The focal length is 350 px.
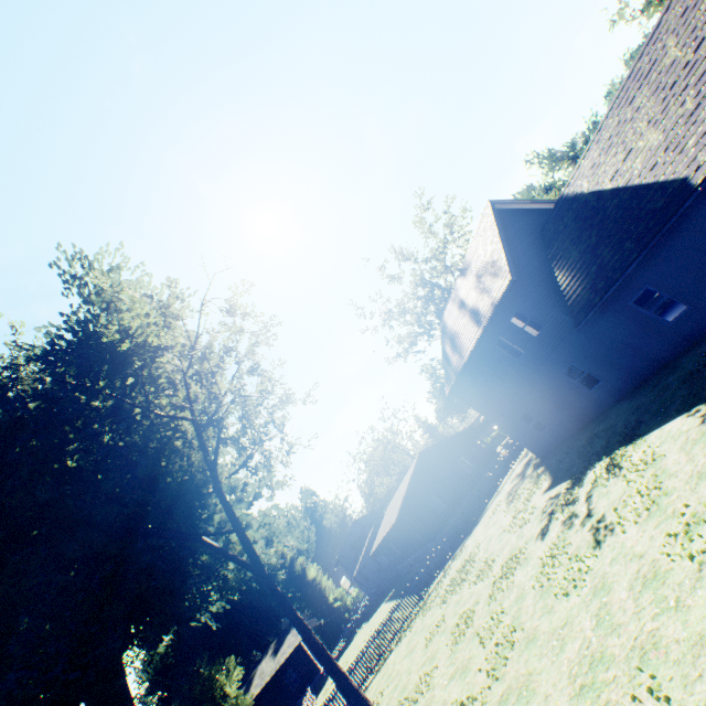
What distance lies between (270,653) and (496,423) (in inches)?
1517

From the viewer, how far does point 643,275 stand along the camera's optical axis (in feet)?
43.0

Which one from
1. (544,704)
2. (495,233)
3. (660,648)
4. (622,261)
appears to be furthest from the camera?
(495,233)

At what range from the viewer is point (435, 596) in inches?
809

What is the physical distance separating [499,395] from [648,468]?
40.8 ft

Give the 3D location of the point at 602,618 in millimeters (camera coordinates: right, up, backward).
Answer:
(4957, -5264, -7004)

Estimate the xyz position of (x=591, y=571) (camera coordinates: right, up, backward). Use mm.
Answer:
(5735, -5258, -8477)

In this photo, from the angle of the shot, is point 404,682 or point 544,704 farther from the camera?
point 404,682

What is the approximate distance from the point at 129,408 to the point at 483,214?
81.1 feet

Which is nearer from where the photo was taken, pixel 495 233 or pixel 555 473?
pixel 555 473

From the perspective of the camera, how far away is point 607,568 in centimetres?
803

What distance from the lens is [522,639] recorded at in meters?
9.08

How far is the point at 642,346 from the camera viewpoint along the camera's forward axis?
14.5 meters

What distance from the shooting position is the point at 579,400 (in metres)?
18.1

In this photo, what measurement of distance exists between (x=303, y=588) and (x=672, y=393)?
50790mm

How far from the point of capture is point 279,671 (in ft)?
121

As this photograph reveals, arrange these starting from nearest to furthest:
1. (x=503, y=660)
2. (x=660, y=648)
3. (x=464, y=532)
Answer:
(x=660, y=648) < (x=503, y=660) < (x=464, y=532)

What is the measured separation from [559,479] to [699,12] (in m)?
17.1

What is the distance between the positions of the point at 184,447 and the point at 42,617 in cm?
666

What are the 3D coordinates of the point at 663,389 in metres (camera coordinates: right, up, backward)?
(11.06, -1.32, -12.57)

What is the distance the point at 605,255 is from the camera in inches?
564

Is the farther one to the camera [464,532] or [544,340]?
[464,532]

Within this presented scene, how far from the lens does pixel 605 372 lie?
53.4 ft
